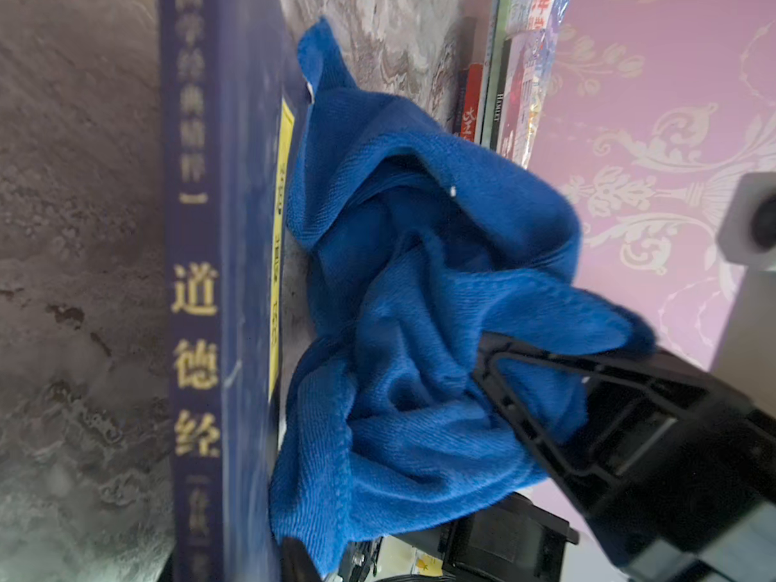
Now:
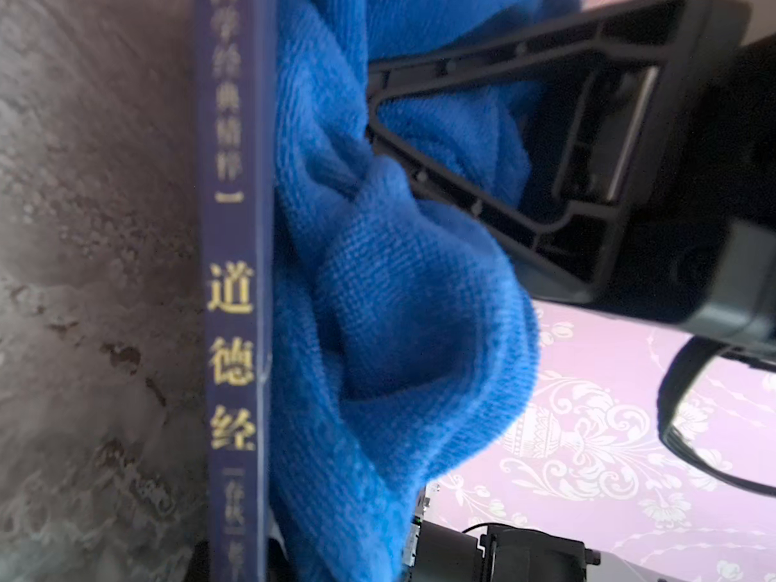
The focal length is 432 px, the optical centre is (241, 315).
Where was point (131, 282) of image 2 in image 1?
[73, 255]
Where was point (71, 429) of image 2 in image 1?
[21, 370]
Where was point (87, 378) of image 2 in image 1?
[34, 332]
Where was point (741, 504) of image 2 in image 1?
hidden
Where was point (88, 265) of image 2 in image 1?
[31, 243]
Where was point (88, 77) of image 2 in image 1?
[25, 89]
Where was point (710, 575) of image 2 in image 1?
hidden
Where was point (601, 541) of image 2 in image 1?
hidden
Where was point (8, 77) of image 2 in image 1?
out of view
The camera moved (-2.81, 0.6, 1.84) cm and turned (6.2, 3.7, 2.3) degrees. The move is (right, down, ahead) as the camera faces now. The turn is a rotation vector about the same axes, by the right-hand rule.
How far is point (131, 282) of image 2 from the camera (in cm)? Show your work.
Same point in image 1: (73, 255)
Lens distortion: small
With the camera's turn undone = (73, 255) rotated by (-6.2, -3.7, -2.3) degrees = (40, 309)
Parallax in x = 40 - 131 = -91 px
Pixels from centre = 40 - 241 = -201 px
Depth = (focal length × move right - pixels from centre × move ahead) / parallax = (432 × (-2.81) - (-201) × 1.84) / (-91) = (-1213.92 - (-369.84)) / (-91) = -844.08 / (-91) = 9.3 cm
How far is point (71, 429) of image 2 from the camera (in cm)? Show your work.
Same point in image 1: (21, 370)
Lens distortion: small
With the camera's turn undone = (21, 370) rotated by (-6.2, -3.7, -2.3) degrees = (-17, 431)
Parallax in x = -17 - 71 = -88 px
Pixels from centre = -17 - 241 = -258 px
Depth = (focal length × move right - pixels from centre × move ahead) / parallax = (432 × (-2.81) - (-258) × 1.84) / (-88) = (-1213.92 - (-474.72)) / (-88) = -739.2 / (-88) = 8.4 cm
